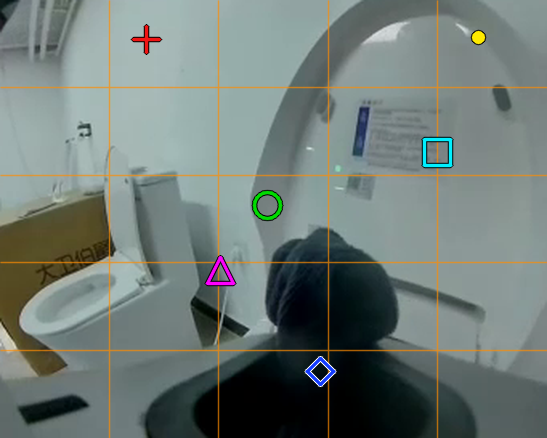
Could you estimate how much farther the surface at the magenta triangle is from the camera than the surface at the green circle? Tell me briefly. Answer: About 49.5 centimetres.
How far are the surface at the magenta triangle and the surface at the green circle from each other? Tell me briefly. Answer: ~56.9 centimetres
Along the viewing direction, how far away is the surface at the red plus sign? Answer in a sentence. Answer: I'd estimate 83.5 centimetres.
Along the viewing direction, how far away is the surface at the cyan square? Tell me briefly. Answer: Roughly 25.6 centimetres.
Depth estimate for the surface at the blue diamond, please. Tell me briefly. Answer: Maybe 8.4 centimetres.
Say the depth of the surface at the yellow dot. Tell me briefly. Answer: Somewhere near 18.9 centimetres.
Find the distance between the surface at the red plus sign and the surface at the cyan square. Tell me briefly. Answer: Looks like 114.9 centimetres.
